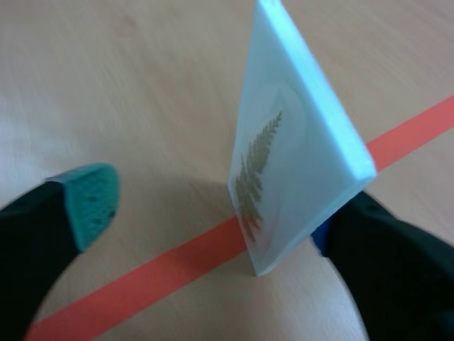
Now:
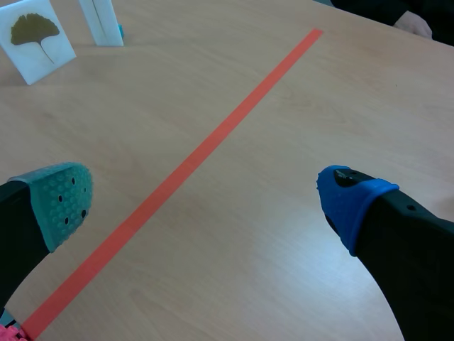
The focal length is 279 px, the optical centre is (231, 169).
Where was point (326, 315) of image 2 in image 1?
out of view
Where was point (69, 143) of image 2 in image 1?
[131, 70]
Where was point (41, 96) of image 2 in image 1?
out of view
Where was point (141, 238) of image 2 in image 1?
[183, 291]
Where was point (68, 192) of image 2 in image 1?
on the gripper
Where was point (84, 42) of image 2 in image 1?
out of view
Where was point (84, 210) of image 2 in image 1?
on the gripper
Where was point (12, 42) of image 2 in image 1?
out of view
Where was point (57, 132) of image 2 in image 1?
[121, 49]
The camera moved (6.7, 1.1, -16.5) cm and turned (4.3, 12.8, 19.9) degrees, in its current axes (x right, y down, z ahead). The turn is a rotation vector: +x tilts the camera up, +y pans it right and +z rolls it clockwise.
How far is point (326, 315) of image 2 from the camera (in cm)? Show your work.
Match in image 1: out of view, so can't triangulate
Depth ~ 26.2 cm
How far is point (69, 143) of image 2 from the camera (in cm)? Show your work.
Match in image 1: (131, 70)
Lens distortion: small
With the camera's turn undone = (131, 70) rotated by (-4.3, -12.8, -19.9) degrees = (29, 137)
Shift in x = 29 - 69 = -40 px
Pixels from centre = 29 - 231 = -202 px
Depth = (focal length * move right - pixels from centre * move ahead) / shift = (279 * 6.7 - (-202) * (-16.5)) / (-40) = (1869.3 - 3333) / (-40) = -1463.7 / (-40) = 36.6 cm
